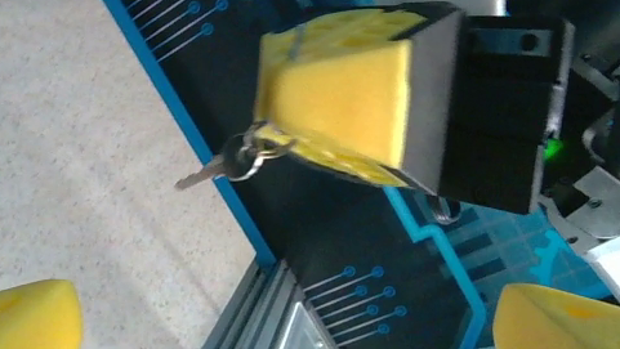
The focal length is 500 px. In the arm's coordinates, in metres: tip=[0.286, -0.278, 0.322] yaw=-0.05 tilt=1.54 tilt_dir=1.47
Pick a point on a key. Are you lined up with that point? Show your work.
Key: at (241, 157)
Going straight down, the gripper lands: below the image
Error right in the image: about -0.005 m
Error up in the image: about 0.054 m
Image right, in the arm's axes = (cos(yaw), sin(yaw)) = (cos(-0.05), sin(-0.05)) = (0.999, -0.050)
Image up, in the arm's axes = (-sin(yaw), cos(yaw)) = (0.050, 0.999)
Move = error right * image right + error up * image up = -0.005 * (0.999, -0.050) + 0.054 * (0.050, 0.999) = (-0.002, 0.054) m
Goal = tip + move = (0.286, -0.278) + (-0.002, 0.054) = (0.284, -0.224) m
Distance to move = sqrt((-0.002)^2 + 0.054^2) = 0.054 m
Lined up (within 0.02 m)? 0.054 >= 0.02, so no
